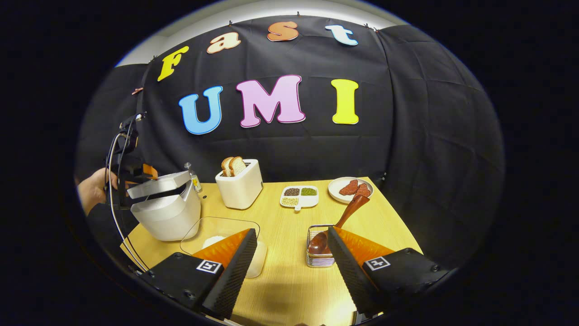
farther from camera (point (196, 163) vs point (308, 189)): point (196, 163)
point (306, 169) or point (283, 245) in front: point (283, 245)
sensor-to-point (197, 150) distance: 780 mm
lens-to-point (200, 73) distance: 590 mm
